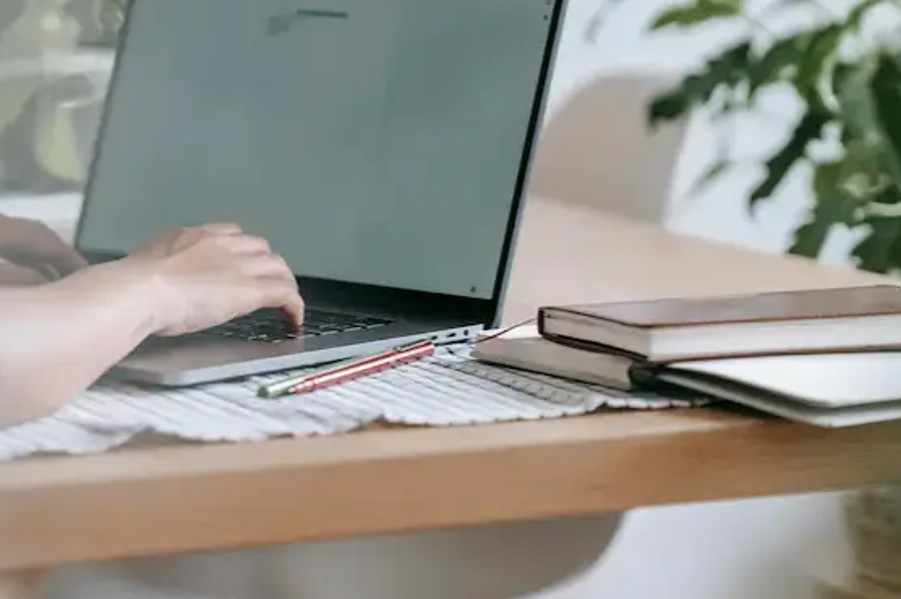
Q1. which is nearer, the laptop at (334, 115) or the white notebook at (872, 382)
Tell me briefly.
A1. The white notebook is closest.

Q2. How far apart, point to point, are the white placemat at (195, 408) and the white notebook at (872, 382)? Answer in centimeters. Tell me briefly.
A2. Best guess: 35 centimeters.

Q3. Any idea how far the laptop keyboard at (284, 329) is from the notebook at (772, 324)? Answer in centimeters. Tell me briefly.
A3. Just about 28 centimeters.

